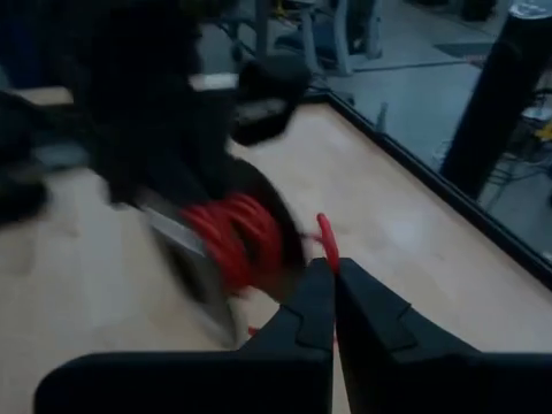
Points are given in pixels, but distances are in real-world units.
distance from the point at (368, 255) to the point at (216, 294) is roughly 13.4 in
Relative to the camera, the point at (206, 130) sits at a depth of 7.5 in.
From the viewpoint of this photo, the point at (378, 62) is 141.3 in away.
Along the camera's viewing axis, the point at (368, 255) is 17.5 in out.
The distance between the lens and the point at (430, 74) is 136.6 in.
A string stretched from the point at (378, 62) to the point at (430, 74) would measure 19.8 in.
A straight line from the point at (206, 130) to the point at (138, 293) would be 9.8 in long.
